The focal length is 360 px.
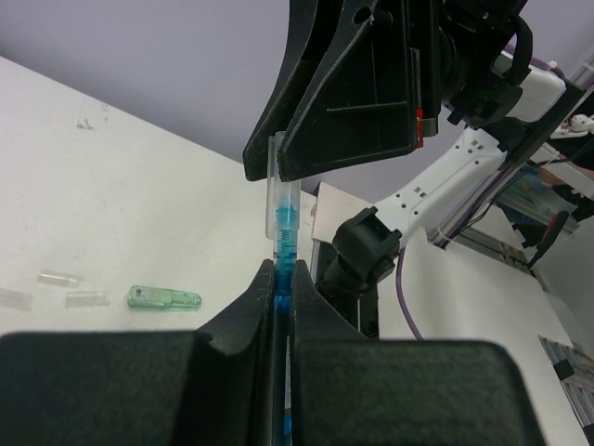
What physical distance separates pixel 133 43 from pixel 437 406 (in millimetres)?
799

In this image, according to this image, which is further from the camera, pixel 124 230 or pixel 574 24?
pixel 574 24

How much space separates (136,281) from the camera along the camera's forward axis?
0.450 m

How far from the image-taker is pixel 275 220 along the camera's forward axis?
0.133 meters

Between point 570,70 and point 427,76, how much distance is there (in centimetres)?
62.1

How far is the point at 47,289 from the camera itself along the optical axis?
0.396 metres

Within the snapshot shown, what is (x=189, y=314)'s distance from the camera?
447mm

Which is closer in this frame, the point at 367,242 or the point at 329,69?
the point at 329,69

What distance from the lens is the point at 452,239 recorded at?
817mm

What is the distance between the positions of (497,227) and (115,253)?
1027 mm

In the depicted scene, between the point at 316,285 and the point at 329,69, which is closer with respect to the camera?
the point at 329,69

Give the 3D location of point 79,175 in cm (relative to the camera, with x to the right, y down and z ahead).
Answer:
(-33.2, -7.5, 53.3)

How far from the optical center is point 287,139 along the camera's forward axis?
140mm

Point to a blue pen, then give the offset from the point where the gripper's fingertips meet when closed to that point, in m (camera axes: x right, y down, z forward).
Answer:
(284, 232), offset (0.002, -0.022, -0.017)

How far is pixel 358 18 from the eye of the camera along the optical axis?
0.158 m

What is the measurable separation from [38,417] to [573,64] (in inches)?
31.96

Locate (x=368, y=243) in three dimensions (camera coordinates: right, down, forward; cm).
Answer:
(8.7, 2.4, 47.5)

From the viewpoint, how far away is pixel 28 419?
0.096ft
